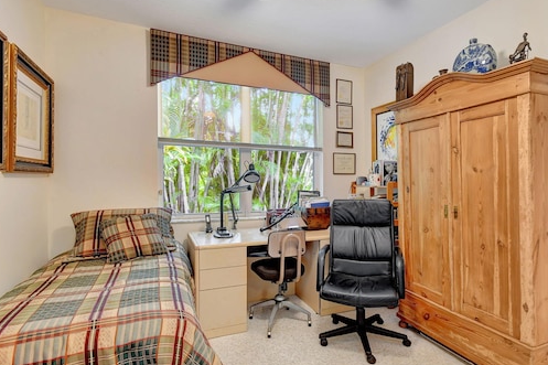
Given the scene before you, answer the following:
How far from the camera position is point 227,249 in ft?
8.43

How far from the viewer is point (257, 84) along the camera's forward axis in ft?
10.7

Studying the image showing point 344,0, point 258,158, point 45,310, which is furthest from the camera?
point 258,158

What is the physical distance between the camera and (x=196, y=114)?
3211 mm

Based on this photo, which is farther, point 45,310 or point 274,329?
point 274,329

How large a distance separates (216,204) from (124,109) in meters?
1.20

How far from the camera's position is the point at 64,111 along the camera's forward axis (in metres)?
2.74

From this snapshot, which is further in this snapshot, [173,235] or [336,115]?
[336,115]

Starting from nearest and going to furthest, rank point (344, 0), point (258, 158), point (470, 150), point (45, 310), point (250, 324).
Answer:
point (45, 310) → point (470, 150) → point (344, 0) → point (250, 324) → point (258, 158)

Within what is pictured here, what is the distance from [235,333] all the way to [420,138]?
208 centimetres

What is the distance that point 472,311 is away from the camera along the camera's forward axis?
1975 millimetres

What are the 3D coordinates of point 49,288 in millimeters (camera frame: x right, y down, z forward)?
(-1181, 558, 1829)

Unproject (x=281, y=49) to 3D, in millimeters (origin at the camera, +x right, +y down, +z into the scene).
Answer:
(88, -1348, 3212)

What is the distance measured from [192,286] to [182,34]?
2.18 m

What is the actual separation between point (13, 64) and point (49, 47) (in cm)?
84

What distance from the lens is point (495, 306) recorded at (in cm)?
183

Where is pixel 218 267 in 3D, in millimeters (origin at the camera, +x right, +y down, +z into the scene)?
(-415, 655, 2553)

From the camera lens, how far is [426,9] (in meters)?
2.38

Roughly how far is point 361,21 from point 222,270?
2325 millimetres

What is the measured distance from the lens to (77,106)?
9.09 ft

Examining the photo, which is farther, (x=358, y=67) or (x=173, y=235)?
(x=358, y=67)

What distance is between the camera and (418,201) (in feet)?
7.83

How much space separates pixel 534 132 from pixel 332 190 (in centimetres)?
220
